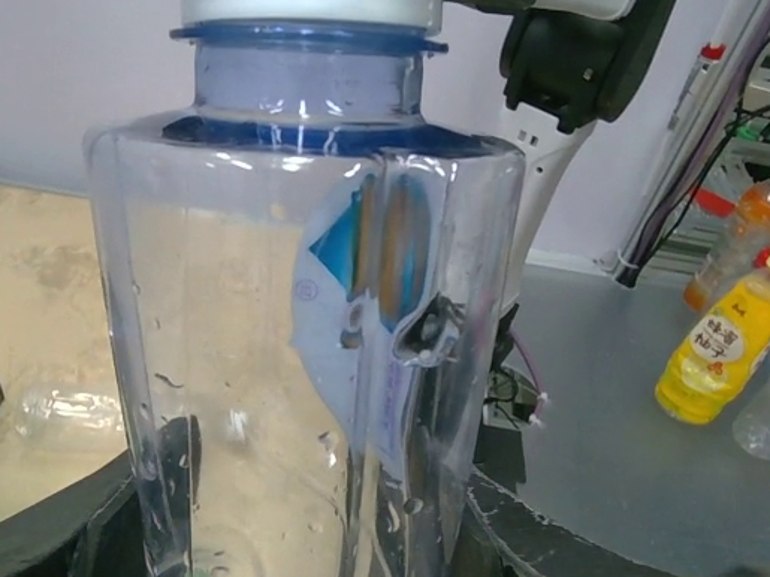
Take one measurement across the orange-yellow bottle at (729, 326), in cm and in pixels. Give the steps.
True span ≈ 6.5 cm
Endpoints: (710, 311), (764, 353)
Span in the image = √((764 − 710)² + (353 − 311)²) = 68 px
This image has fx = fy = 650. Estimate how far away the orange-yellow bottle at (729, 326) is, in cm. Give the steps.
Depth = focal length × true span ÷ span in the image = 650 × 6.5 ÷ 68 = 62.1 cm
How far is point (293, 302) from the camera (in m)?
0.066
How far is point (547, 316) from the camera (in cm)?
83.3
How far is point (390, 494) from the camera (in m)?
0.079
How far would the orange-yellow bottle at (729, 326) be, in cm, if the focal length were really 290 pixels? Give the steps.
Depth = focal length × true span ÷ span in the image = 290 × 6.5 ÷ 68 = 27.7 cm
